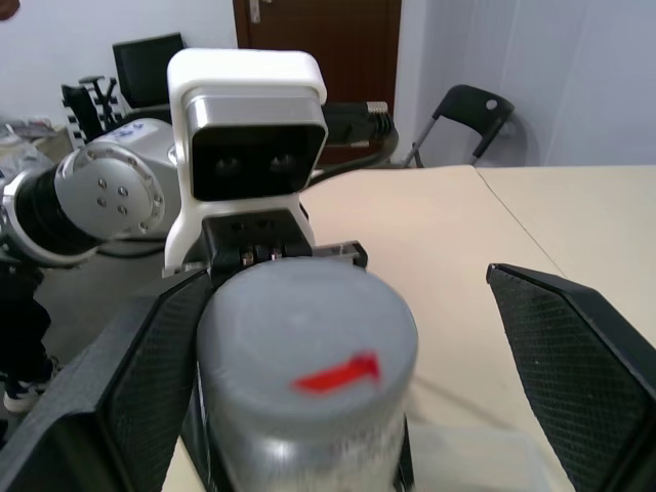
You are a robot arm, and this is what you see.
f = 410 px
Prompt: The grey lid — how wide is it in reality (cm)?
Response: 4.6

